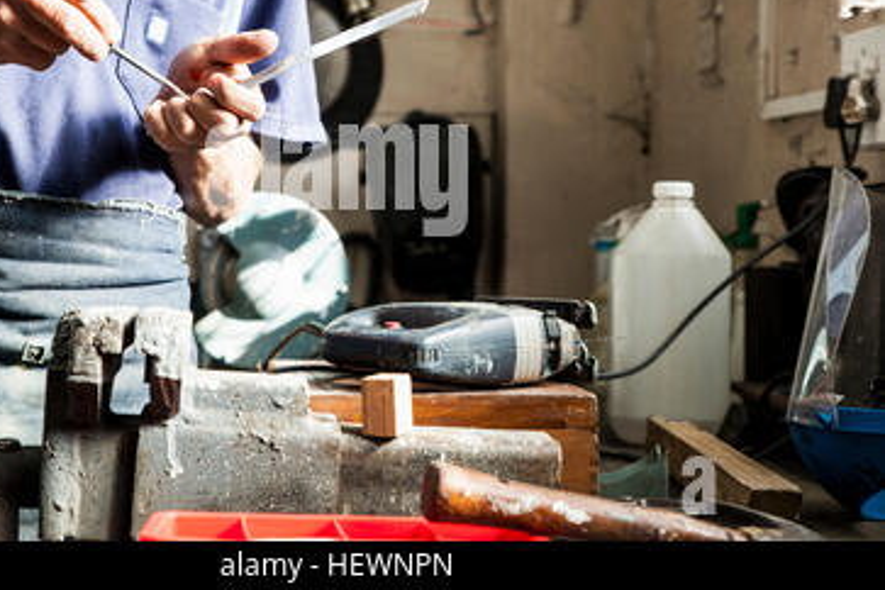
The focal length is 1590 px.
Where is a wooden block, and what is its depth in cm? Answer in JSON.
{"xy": [491, 413], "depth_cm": 134.7}
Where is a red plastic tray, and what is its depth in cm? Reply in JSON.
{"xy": [315, 527], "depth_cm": 99.4}
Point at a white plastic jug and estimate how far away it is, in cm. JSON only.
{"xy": [659, 308], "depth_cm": 186.9}
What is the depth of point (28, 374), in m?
1.315
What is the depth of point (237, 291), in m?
2.459
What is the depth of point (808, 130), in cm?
209.2
